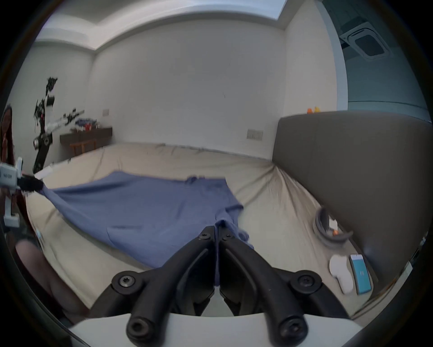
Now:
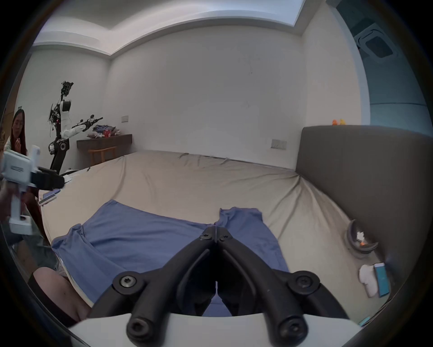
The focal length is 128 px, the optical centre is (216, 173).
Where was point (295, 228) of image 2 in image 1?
[256, 212]
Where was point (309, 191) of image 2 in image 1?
[281, 178]
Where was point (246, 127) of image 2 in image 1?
[222, 118]
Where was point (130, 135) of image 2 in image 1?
[111, 128]
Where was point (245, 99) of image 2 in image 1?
[222, 91]
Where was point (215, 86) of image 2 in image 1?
[193, 78]
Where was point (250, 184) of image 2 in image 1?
[218, 171]
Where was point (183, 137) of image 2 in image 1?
[160, 129]
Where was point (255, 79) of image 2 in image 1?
[233, 71]
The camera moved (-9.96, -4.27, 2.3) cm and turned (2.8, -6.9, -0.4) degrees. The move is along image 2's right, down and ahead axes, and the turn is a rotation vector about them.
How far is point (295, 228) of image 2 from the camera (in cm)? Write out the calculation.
Same point in image 1: (256, 212)
Lens distortion: too large to triangulate
Depth ~ 39.6 cm
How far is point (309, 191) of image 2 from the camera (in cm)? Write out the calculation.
Same point in image 1: (281, 178)
Lens distortion: too large to triangulate
Depth ~ 73.3 cm
